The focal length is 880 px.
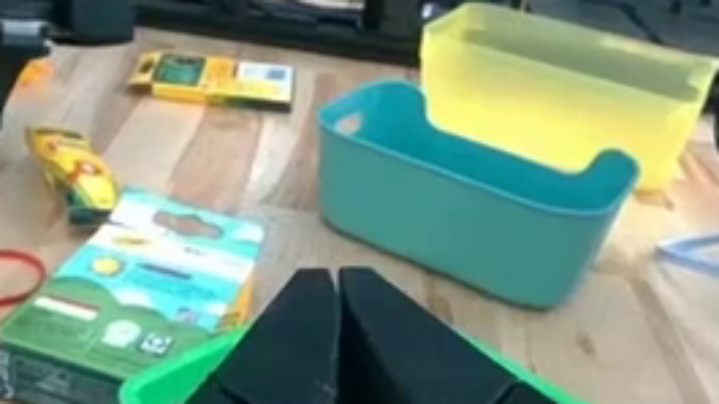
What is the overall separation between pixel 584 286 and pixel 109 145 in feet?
0.939

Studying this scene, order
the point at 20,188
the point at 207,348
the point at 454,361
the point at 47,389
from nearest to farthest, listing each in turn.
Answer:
the point at 454,361 < the point at 207,348 < the point at 47,389 < the point at 20,188

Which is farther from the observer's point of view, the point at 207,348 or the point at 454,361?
the point at 207,348

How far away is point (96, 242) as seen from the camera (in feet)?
1.240

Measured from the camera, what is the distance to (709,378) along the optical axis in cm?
41.6

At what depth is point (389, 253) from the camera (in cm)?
46.6

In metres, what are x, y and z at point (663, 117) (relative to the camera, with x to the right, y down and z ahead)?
(0.189, -0.054, 0.577)

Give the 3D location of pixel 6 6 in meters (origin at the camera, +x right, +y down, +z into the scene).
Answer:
(-0.165, -0.091, 0.394)

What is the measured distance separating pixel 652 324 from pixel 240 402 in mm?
408

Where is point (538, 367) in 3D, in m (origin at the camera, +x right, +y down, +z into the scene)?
(0.077, 0.073, 0.402)

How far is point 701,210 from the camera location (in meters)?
0.581

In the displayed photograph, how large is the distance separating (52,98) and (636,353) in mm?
393

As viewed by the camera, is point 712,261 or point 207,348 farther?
point 712,261

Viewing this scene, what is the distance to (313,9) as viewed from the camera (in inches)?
31.37

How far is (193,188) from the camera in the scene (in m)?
0.498

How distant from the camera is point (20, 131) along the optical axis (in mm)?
526

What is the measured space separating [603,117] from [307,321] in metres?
0.530

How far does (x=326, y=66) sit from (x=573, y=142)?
0.226 metres

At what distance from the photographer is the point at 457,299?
438 millimetres

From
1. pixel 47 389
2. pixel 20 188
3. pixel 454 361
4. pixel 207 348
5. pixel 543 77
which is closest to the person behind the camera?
pixel 454 361

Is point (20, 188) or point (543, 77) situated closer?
point (20, 188)

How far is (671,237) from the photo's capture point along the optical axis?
0.539 meters

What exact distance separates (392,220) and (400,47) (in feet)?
1.081
